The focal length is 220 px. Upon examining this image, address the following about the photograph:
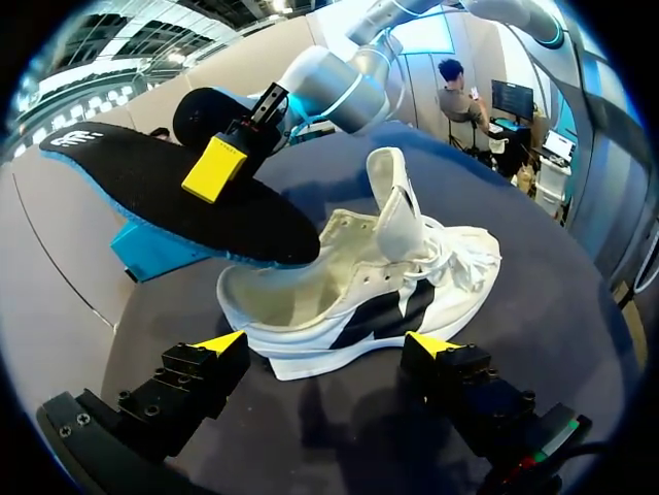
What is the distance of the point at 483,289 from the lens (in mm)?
166

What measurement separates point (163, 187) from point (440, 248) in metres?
0.187

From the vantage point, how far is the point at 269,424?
16.4 cm

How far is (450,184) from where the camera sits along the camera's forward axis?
378mm

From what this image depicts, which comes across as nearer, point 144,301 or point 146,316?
point 146,316

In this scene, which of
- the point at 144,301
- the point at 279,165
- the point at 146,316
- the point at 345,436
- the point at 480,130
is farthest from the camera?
the point at 480,130

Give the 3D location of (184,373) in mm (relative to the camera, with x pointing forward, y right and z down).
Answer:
(55, -50, 42)

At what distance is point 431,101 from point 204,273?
2305 millimetres

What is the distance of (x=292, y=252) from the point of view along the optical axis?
0.386 ft

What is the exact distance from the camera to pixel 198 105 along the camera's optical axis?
0.142 metres

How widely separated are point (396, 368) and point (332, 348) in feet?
0.240

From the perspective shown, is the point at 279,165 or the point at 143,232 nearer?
the point at 143,232

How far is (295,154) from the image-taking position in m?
0.767

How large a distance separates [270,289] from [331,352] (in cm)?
7.8

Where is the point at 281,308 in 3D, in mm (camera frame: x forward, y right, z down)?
(197, -43, 53)

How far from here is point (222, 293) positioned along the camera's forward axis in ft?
0.475

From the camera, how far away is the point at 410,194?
0.373 ft

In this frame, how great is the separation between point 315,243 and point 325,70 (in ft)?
0.816

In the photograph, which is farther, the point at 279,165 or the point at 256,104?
the point at 279,165

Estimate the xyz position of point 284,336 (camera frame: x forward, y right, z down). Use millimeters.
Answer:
(152, -32, 63)

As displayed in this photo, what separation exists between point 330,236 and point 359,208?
8.58 inches

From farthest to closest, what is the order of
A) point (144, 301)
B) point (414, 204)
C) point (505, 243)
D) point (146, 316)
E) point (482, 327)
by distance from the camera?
point (144, 301), point (146, 316), point (505, 243), point (482, 327), point (414, 204)

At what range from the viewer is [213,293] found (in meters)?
0.324
